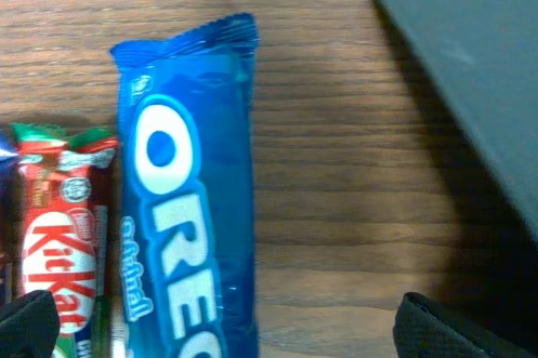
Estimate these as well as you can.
<question>Looking down the gripper's axis, how far ahead of the tips is the blue oreo packet at pixel (185, 81)? Round it.</question>
<answer>~4 cm</answer>
<question>Is the separation between the KitKat bar at pixel (65, 169) and the tool tip below 10 cm?</question>
<answer>yes</answer>
<question>how much do we shift the wrist sideways to center the fingers on the blue oreo packet at pixel (185, 81)
Round it.</question>
<answer>1 cm to the left</answer>
